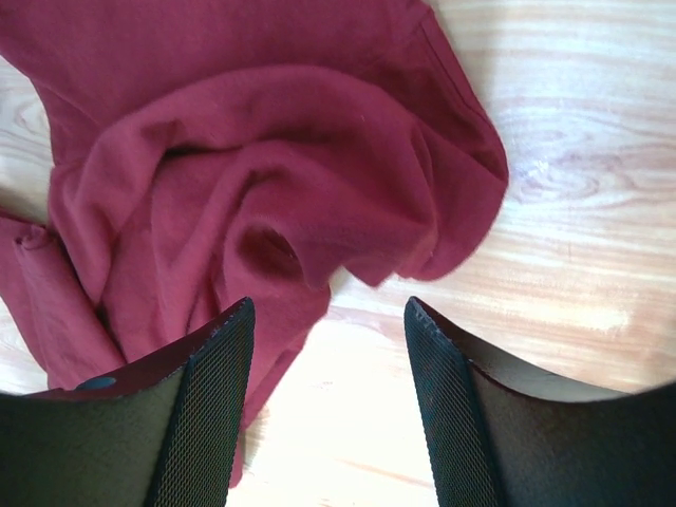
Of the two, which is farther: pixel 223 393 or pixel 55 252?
pixel 55 252

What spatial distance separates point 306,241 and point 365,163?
4.5cm

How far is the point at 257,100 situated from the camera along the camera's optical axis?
0.188 meters

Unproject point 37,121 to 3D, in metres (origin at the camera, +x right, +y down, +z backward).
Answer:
(-0.184, -0.080, -0.251)

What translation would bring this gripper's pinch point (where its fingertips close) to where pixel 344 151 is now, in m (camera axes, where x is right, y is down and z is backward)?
(0.006, -0.066, -0.039)

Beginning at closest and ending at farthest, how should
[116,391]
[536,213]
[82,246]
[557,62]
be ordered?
[116,391] < [557,62] < [536,213] < [82,246]

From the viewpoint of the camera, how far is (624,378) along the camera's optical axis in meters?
0.219

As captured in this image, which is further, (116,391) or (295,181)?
(295,181)

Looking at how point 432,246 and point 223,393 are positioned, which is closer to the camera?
point 223,393

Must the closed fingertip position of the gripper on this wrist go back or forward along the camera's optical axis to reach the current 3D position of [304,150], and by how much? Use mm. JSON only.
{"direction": "forward", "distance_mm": 40}

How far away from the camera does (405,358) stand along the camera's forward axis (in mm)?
256

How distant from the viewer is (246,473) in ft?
1.198

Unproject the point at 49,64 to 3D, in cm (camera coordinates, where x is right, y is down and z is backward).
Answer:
(-15.9, -10.4, -22.6)

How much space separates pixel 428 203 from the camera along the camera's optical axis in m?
0.181

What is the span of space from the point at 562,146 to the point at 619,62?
0.036m

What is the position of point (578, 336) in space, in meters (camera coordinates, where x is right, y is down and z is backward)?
(0.131, 0.045, -0.216)

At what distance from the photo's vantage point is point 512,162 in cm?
18.6

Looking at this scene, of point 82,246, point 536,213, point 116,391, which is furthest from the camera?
point 82,246

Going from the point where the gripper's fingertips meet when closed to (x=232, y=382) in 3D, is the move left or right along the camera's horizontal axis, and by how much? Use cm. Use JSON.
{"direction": "left", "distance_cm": 2.7}

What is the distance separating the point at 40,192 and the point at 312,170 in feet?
0.698

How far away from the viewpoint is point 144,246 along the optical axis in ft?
0.792

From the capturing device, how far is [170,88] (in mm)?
212

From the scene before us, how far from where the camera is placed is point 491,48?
16.8 cm

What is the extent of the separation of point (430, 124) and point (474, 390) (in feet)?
0.450

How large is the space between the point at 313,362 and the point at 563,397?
0.230 meters

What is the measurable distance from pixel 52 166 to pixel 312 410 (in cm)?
24.4

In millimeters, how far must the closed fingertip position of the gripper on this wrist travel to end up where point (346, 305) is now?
101
